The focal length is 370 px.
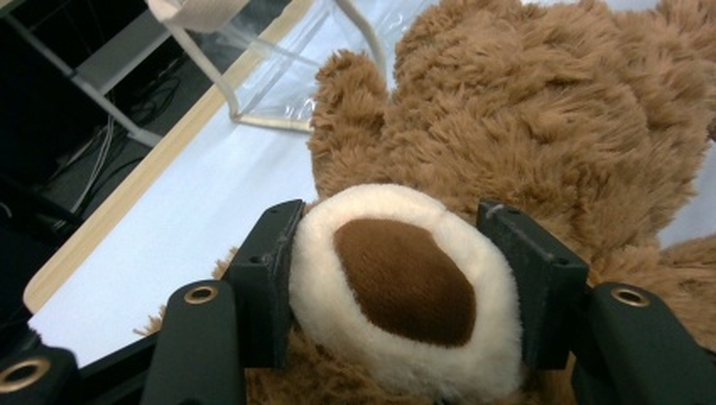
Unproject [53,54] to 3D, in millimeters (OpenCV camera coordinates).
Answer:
(-1338, -650, 1596)

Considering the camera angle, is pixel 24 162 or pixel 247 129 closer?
pixel 247 129

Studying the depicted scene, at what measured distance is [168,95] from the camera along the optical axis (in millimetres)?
2032

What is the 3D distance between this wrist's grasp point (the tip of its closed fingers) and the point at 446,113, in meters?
0.051

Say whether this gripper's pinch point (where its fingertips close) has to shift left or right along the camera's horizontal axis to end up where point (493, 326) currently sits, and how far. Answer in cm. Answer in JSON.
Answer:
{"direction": "right", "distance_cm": 2.0}

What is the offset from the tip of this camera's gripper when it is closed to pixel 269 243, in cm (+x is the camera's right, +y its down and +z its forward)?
(-2.9, 0.2, -3.2)

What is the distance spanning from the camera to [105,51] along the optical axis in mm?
1701

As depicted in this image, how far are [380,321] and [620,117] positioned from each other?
11.6cm

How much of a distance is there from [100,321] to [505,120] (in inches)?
13.83

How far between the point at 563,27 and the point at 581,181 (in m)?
0.062

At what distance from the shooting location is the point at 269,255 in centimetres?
7.6

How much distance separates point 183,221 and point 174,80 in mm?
2104

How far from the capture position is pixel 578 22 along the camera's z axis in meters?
0.140

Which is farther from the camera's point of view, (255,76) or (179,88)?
(179,88)

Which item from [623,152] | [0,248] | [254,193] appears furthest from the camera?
[0,248]

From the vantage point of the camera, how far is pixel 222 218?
33.2cm

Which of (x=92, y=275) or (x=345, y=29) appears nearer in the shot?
(x=92, y=275)

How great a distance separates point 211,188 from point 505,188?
0.310 metres

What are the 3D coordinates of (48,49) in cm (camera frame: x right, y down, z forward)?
(-134.7, -66.5, 158.1)

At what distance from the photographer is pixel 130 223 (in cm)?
37.2

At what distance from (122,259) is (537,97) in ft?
1.217

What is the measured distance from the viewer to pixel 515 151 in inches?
4.93

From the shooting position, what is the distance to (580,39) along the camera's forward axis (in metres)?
0.138

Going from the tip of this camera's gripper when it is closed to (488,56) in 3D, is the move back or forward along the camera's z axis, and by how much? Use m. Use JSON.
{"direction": "forward", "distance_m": 0.029}

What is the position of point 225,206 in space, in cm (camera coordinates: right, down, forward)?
(-12.3, 0.4, 33.9)

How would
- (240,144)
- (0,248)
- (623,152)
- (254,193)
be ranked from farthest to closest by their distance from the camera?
(0,248), (240,144), (254,193), (623,152)

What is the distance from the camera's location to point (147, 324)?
0.290m
